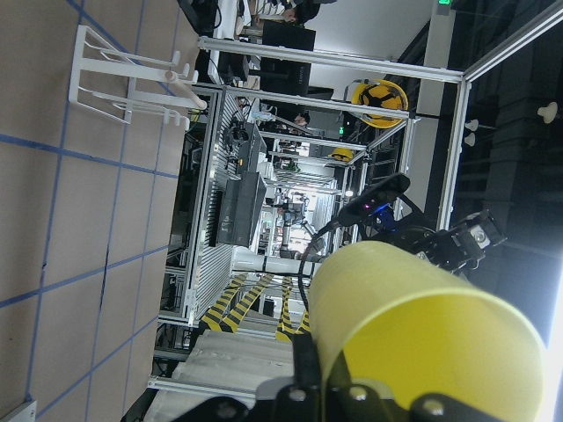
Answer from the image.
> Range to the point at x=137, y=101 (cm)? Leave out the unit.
87.2
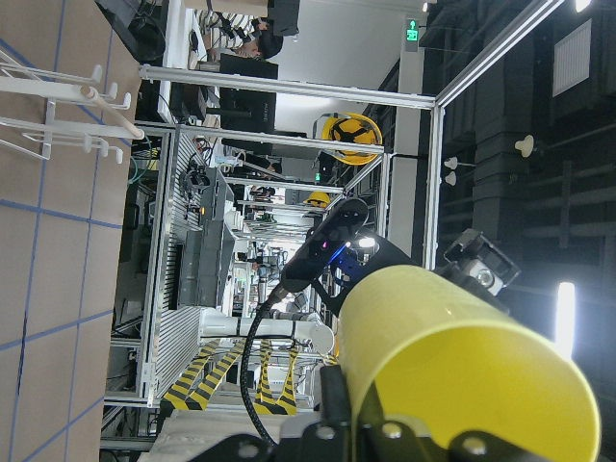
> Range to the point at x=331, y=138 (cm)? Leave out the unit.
200.2
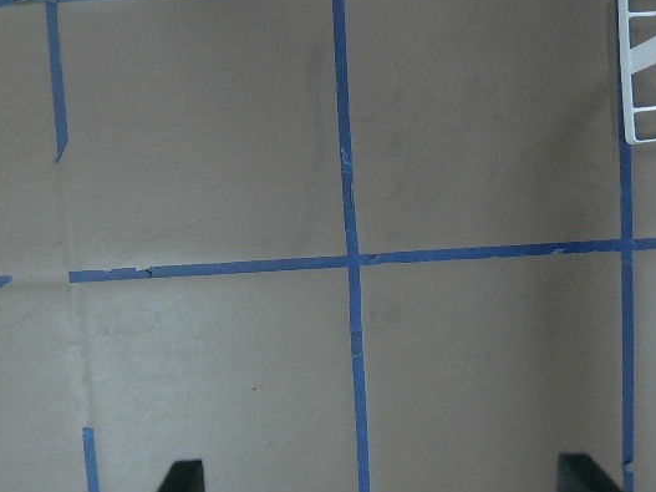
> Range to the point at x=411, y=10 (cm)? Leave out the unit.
49.1
